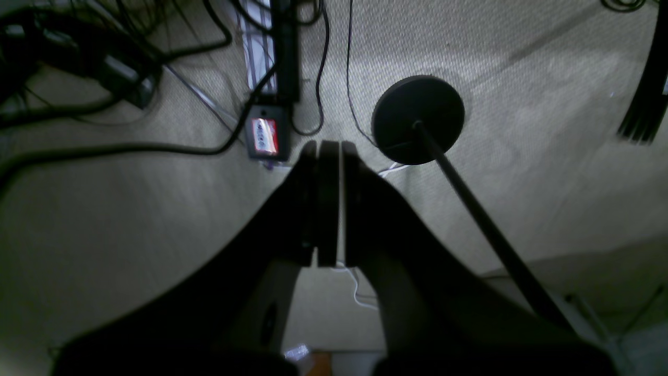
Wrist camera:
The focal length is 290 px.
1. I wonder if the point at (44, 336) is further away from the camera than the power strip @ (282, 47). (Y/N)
Y.
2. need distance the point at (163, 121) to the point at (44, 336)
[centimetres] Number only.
141.6
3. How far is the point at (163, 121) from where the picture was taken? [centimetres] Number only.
71.5
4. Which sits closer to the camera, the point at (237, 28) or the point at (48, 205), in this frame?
point at (237, 28)
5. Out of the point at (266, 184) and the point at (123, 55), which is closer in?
point at (123, 55)
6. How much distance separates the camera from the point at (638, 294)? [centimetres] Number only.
121.0
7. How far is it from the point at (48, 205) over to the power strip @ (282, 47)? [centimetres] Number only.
89.9
